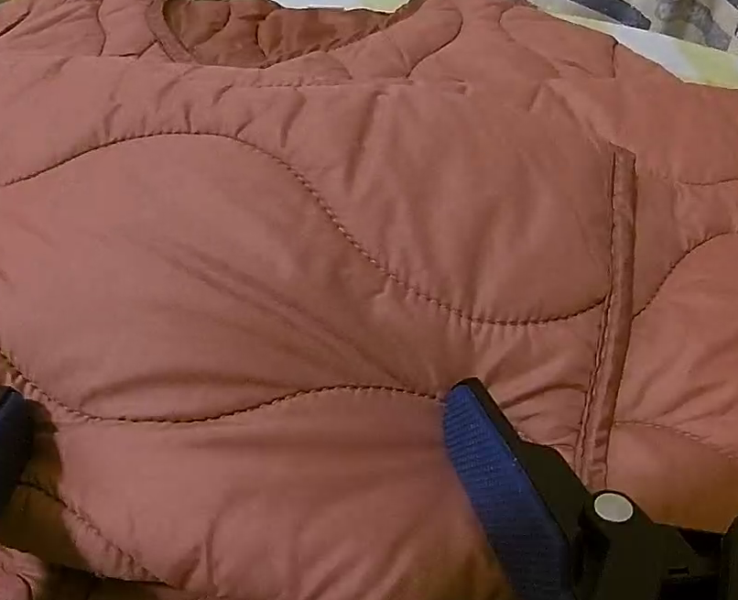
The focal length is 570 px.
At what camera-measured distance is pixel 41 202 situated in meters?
0.115

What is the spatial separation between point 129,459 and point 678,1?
0.684 metres

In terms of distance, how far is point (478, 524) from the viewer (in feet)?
0.310

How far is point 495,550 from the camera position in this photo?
3.44 inches

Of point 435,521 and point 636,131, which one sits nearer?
point 435,521

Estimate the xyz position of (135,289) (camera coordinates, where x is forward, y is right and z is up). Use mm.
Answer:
(105, -46, 2)

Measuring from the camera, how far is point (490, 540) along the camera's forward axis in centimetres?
8.9

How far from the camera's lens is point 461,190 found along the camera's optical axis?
5.03 inches

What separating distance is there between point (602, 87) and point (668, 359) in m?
0.111

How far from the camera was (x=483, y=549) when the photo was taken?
0.092 meters

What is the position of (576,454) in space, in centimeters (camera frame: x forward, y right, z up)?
(11.0, 4.4, -3.2)

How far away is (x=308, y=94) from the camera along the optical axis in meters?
0.144

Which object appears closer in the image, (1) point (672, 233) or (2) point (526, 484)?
(2) point (526, 484)

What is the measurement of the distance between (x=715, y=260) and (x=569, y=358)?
6.2 cm

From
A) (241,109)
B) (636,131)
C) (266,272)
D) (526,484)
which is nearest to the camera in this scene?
(526,484)

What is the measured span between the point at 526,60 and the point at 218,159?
16.9 cm

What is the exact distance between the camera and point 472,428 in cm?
10.0

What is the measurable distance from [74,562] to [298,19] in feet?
0.878

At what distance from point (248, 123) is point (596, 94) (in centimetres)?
12.5

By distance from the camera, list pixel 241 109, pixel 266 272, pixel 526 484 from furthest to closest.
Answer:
pixel 241 109 > pixel 266 272 > pixel 526 484

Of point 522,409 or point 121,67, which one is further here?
point 121,67

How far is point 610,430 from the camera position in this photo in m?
0.112

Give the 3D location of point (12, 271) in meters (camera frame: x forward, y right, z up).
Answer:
(0.104, -0.076, 0.005)
